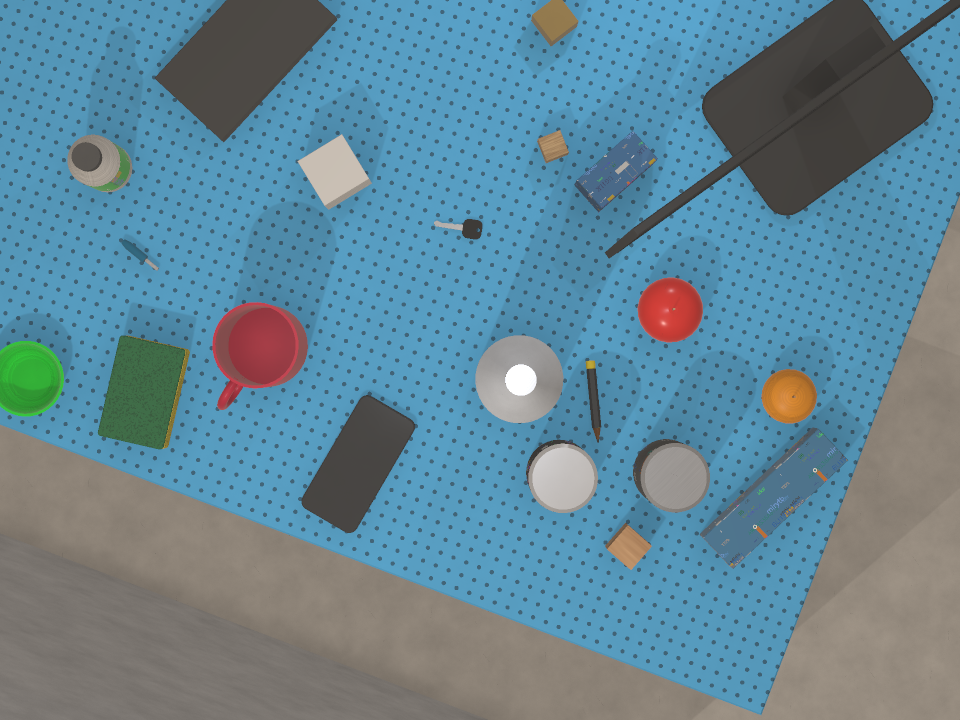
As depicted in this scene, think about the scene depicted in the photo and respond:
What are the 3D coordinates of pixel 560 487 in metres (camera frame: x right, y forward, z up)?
(0.086, 2.047, -0.135)

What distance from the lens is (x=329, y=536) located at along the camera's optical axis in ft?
7.08

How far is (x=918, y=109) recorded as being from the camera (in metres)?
2.15

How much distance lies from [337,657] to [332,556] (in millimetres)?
161

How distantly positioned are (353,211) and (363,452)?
10.62 inches

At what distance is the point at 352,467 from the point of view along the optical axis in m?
2.15

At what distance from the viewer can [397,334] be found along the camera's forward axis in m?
2.16

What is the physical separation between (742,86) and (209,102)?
59.3 centimetres

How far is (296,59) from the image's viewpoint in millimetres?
2138

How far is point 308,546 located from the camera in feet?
10.07

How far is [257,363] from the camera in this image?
2153mm

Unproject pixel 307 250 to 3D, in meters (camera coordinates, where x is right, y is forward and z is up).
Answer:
(-0.193, 2.157, 0.123)

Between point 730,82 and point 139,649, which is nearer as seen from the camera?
point 730,82

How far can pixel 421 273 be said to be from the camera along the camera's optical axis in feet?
7.08

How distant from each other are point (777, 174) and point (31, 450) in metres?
1.44
